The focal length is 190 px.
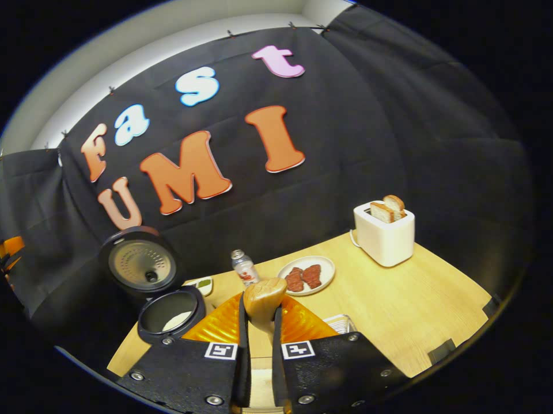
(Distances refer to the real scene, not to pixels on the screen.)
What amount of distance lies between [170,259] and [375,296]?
568 millimetres

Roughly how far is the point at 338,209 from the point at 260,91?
0.665 meters

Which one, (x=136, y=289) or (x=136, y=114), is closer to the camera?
(x=136, y=289)

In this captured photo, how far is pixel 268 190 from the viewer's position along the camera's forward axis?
73.9 cm

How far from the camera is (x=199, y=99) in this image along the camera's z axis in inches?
23.61

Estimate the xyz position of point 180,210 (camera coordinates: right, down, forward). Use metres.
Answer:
(-0.418, 0.017, 0.722)

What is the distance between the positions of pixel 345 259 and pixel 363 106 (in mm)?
749

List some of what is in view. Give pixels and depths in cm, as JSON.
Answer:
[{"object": "white toaster", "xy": [385, 236], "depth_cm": 42.5}, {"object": "light wooden spoon", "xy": [263, 302], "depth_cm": 10.3}]

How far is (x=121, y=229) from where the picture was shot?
0.750 meters

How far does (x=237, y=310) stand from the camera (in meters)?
0.101

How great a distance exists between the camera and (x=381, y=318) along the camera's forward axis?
29.6cm

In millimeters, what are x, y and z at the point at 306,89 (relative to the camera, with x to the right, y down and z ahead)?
(142, -565, 630)

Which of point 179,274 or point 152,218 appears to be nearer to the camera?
point 179,274

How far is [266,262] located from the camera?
0.780 metres

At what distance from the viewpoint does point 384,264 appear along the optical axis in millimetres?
453

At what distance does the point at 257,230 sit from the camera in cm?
77.9

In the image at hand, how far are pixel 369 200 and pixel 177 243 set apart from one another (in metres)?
0.934
